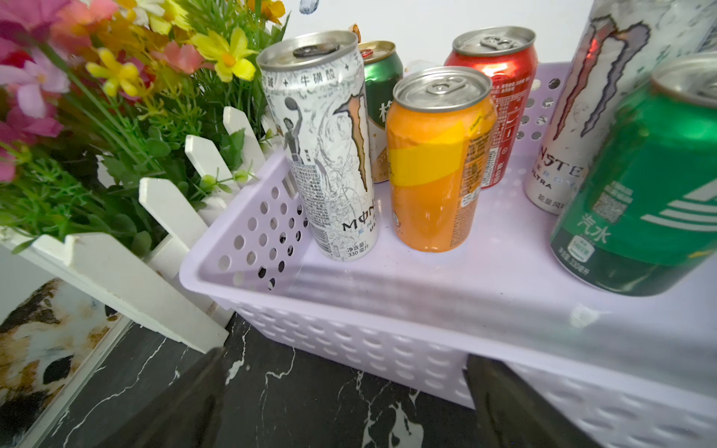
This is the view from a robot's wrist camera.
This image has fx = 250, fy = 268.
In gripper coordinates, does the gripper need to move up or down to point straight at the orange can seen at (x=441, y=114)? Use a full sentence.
To aim directly at the orange can seen at (x=441, y=114), the end effector must shift, in its own frame, up.
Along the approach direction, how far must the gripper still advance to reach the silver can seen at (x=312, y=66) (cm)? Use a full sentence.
Along where the gripper points, the separation between its tips and the silver can seen at (x=312, y=66) is 7.9 cm.
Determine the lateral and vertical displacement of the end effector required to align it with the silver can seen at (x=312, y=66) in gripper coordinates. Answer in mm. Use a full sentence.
Aligning the claw with the silver can seen at (x=312, y=66) in the gripper frame takes 19 mm to the left and 95 mm up.
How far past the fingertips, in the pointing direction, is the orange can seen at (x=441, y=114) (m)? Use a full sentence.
In the pointing direction, the distance still to close between the jaws and the orange can seen at (x=441, y=114) is 0.091 m.
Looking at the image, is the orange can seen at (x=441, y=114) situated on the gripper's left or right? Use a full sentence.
Relative to the end effector, the orange can seen at (x=441, y=114) falls on the right.
